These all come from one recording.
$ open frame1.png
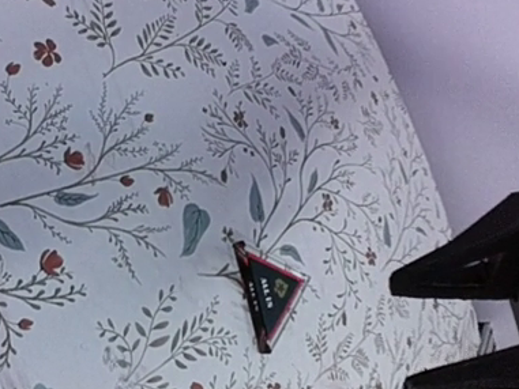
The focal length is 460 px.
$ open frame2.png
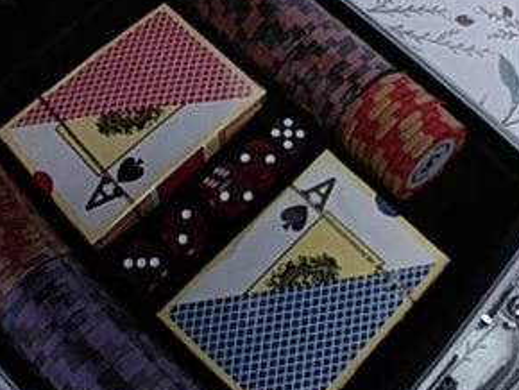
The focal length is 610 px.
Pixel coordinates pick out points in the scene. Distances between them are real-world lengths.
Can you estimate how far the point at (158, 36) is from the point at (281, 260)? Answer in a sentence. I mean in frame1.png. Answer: The vector from the point at (281, 260) to the point at (158, 36) has a length of 17 centimetres.
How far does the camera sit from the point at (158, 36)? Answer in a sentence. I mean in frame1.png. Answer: The camera depth at the point at (158, 36) is 28 centimetres.
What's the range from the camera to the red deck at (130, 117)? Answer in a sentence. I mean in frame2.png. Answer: The camera sees the red deck at (130, 117) at a depth of 23 centimetres.
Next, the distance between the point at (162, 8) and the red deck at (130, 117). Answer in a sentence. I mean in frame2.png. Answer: Measured point to point, the point at (162, 8) and the red deck at (130, 117) are 6 centimetres apart.
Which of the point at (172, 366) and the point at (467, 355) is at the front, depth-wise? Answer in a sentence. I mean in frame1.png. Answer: Between the point at (172, 366) and the point at (467, 355), the lens is nearest to the point at (172, 366).
